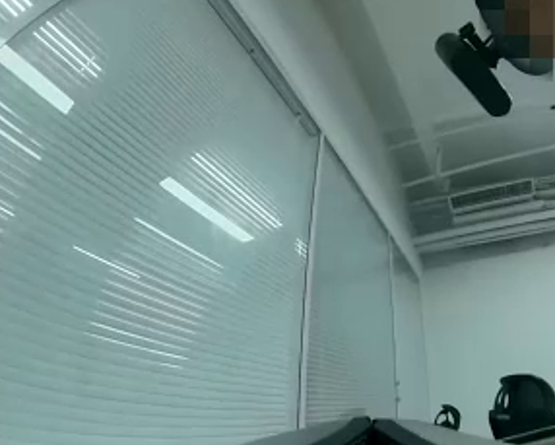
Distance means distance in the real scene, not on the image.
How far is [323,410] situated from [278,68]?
142.7 cm

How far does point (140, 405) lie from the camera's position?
0.529 meters

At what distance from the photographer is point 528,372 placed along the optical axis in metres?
1.817

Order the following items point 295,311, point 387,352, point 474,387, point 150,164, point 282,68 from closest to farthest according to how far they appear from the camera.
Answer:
point 150,164 → point 295,311 → point 282,68 → point 387,352 → point 474,387

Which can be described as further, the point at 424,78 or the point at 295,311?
the point at 424,78

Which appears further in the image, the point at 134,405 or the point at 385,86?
the point at 385,86

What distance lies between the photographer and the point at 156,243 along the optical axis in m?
0.686

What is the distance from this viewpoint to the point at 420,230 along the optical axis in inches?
122.57

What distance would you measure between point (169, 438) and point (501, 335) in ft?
9.813

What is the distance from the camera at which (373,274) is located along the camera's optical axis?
1718 millimetres

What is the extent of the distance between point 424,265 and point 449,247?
16.24 inches

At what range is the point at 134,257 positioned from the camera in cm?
63.4

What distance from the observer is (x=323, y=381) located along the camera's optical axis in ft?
3.280

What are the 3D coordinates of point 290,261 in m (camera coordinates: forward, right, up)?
(1.081, 0.043, -0.141)

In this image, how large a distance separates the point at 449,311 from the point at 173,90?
3045 mm

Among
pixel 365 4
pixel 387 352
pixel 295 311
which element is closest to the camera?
pixel 295 311

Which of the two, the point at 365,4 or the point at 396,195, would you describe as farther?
the point at 396,195

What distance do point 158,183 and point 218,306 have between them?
0.336m

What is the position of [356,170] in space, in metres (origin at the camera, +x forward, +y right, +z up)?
(1.861, 0.492, 0.350)

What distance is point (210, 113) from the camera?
0.937 metres

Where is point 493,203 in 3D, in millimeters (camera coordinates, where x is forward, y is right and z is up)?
(2348, 2059, 265)

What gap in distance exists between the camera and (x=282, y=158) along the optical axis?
1223 mm

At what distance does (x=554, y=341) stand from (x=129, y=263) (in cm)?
327.3
